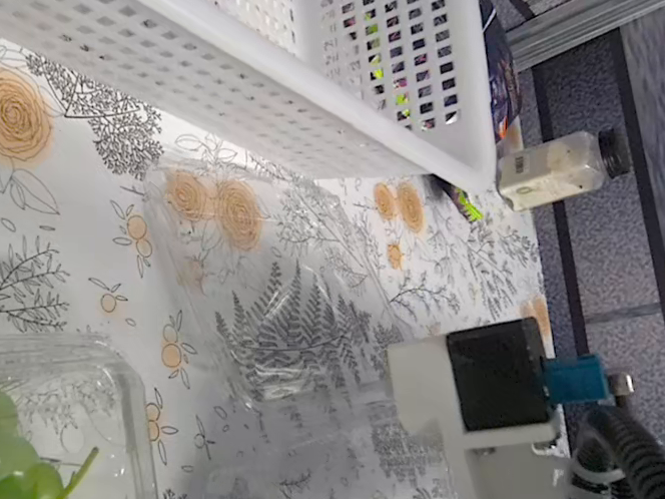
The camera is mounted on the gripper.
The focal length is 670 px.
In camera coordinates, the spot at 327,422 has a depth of 41.2 centimetres.
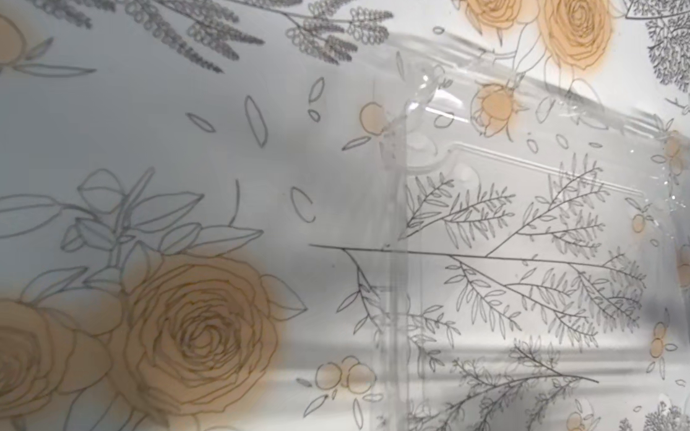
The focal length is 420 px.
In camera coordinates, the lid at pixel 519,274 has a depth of 15.0 centimetres.
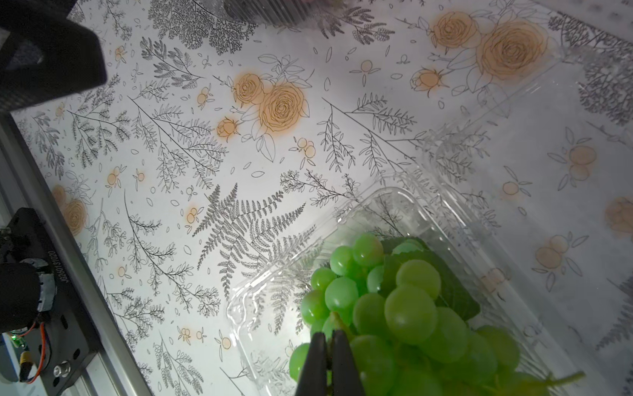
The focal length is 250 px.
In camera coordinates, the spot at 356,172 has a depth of 19.2 centimetres.
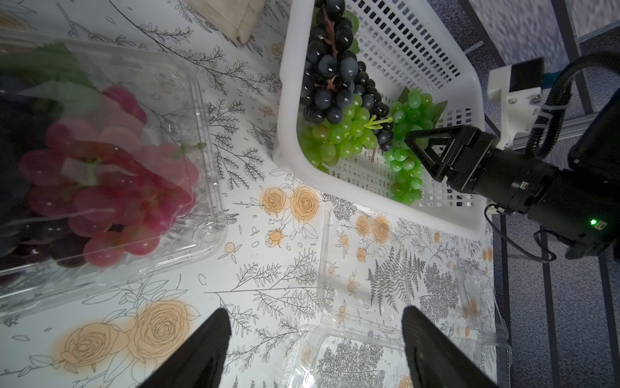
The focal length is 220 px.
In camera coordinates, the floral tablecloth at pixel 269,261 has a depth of 23.5 centimetres.
